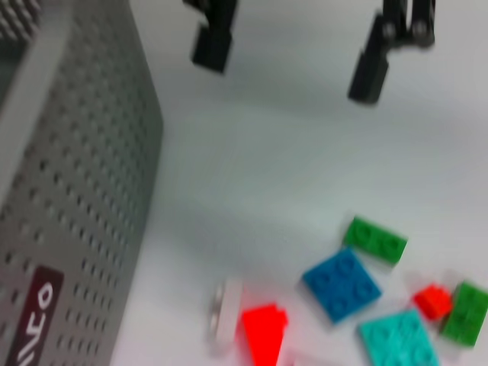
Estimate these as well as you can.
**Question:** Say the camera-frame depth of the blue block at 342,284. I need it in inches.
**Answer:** 9.7in, roughly.

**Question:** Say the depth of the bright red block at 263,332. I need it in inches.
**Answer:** 9.2in, roughly.

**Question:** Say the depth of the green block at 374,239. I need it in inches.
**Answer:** 10.1in, roughly.

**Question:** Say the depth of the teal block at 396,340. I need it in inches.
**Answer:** 9.3in, roughly.

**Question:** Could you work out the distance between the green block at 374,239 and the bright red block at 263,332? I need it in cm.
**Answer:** Close to 8.0cm.

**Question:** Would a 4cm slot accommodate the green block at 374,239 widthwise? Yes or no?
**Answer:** yes

